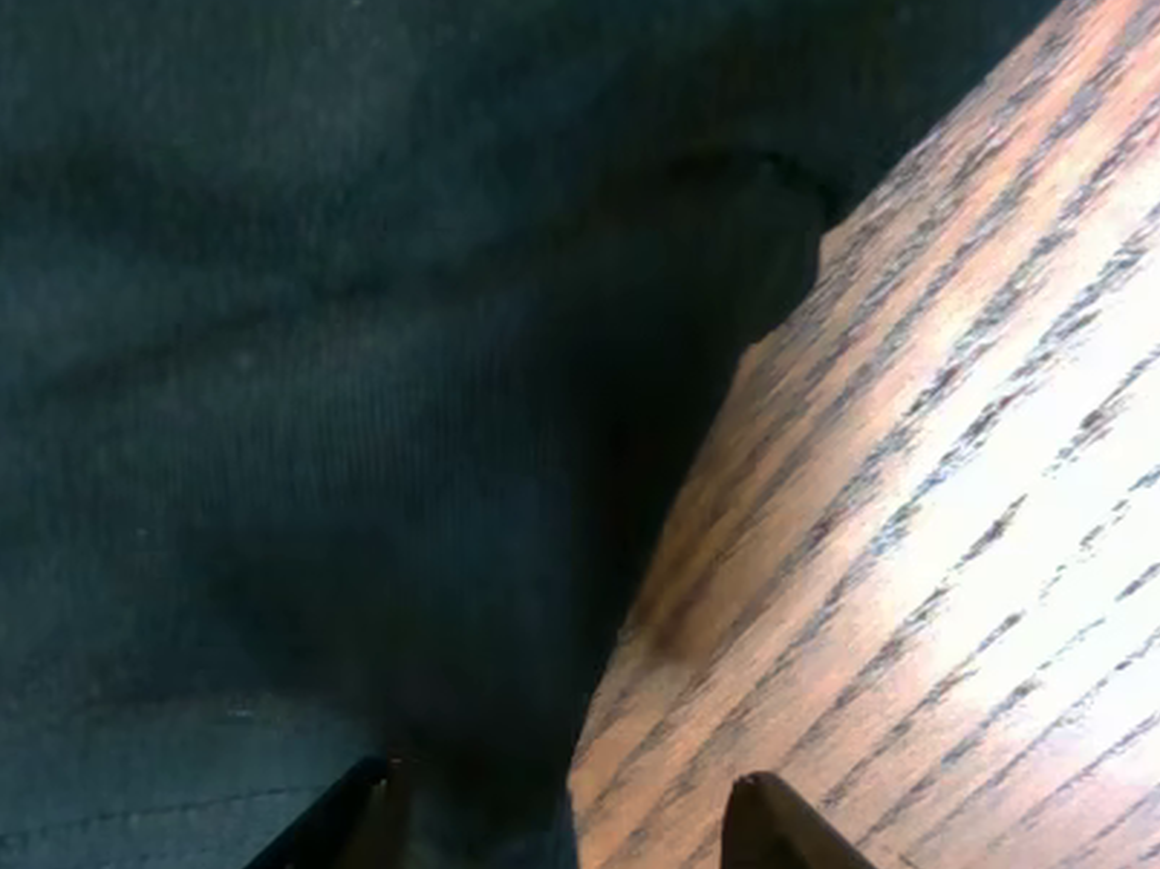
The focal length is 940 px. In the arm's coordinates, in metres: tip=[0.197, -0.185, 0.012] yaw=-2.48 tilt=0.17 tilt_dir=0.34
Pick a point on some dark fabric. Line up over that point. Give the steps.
Dark fabric: pixel (220, 275)
Going straight down, the gripper lands at: (594, 698)
Gap right in the image ≈ -0.039 m
Gap up in the image ≈ 0.049 m
Image right, in the arm's axes = (cos(yaw), sin(yaw)) = (cos(-2.48), sin(-2.48)) = (-0.789, -0.614)
Image up, in the arm's axes = (-sin(yaw), cos(yaw)) = (0.614, -0.789)
Move = gap right × image right + gap up × image up = -0.039 × (-0.789, -0.614) + 0.049 × (0.614, -0.789) = (0.061, -0.015) m
Target = tip + move = (0.197, -0.185) + (0.061, -0.015) = (0.258, -0.200) m
Distance to move = √(0.061² + (-0.015)²) = 0.063 m
Already lined up (within 0.02 m)? 0.063 ≥ 0.02, so no
